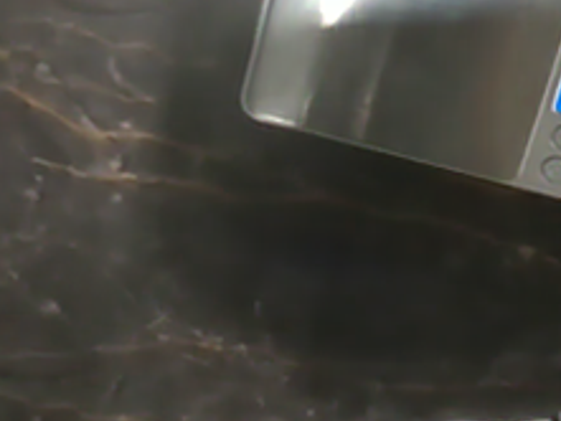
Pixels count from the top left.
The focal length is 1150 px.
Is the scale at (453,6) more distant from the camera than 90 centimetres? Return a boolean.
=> false
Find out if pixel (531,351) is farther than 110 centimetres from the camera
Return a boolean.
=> false
